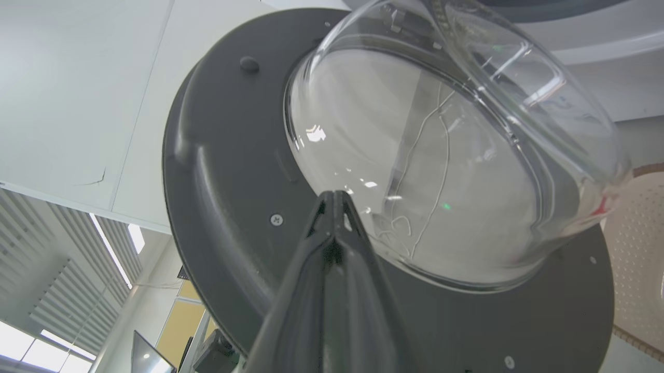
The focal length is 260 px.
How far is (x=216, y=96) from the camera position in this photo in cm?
17.3

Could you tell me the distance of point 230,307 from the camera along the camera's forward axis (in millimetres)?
130

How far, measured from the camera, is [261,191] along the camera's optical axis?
5.99 inches

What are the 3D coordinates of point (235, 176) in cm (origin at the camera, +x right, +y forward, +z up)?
(-5.5, 15.0, 0.4)

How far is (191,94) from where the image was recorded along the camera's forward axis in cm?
16.9

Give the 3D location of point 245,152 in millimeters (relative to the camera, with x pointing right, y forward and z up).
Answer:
(-52, 159, 20)

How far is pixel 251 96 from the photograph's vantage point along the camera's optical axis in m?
0.18

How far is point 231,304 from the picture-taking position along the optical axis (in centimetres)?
13.0

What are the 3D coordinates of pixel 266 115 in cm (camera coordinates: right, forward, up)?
(-4.4, 17.7, 4.8)

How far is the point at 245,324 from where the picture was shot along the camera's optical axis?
13.1 cm

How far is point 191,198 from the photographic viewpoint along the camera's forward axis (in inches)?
5.69

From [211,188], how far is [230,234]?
0.093 feet

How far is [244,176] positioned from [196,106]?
0.193 feet

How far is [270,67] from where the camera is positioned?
19.9 centimetres
